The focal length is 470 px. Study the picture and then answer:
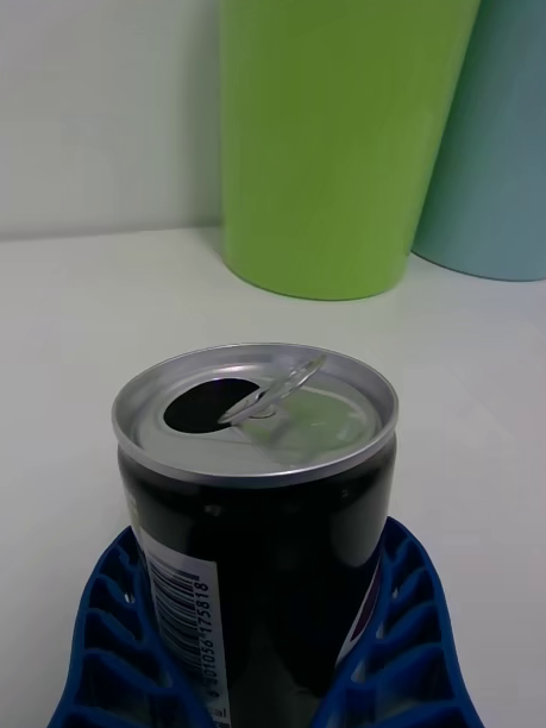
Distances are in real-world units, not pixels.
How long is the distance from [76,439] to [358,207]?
0.700 ft

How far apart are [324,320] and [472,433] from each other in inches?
4.77

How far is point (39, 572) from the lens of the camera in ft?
0.546

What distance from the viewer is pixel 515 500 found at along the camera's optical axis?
20.5 cm

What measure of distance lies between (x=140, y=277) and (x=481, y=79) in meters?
0.271

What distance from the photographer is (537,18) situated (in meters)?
0.282

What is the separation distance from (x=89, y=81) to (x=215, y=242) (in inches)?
5.79

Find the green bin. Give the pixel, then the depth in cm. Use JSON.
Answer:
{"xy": [336, 127], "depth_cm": 26.6}

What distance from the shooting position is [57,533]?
0.587 ft

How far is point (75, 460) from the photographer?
20.7 cm

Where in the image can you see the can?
[255, 507]

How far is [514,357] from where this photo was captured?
0.293 m

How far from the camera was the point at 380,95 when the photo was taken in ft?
0.845

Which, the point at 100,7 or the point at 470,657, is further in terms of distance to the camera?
the point at 100,7

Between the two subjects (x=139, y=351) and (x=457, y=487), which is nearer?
(x=457, y=487)

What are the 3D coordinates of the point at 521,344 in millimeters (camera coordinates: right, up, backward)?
(163, 13, -306)

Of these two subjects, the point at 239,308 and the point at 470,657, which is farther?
the point at 239,308

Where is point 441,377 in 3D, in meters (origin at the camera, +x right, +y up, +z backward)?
(0.098, -0.008, -0.272)

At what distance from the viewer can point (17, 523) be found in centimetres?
18.1
